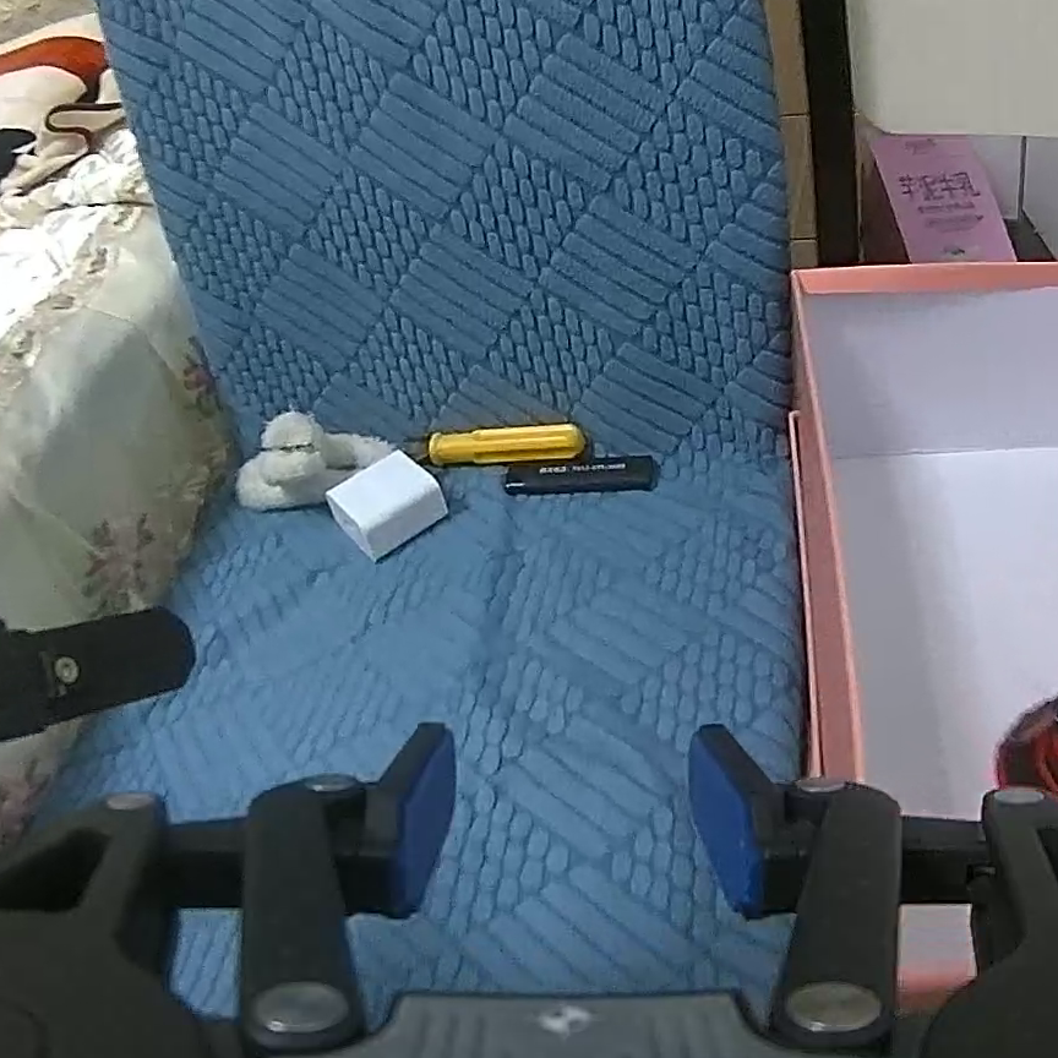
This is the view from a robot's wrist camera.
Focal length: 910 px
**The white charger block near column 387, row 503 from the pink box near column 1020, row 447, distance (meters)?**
Just about 0.347 meters.

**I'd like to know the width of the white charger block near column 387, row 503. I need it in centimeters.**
5.6 centimeters, roughly.

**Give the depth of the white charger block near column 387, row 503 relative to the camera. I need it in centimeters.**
Around 48.2 centimeters.

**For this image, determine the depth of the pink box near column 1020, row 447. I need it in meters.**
It's about 0.452 meters away.

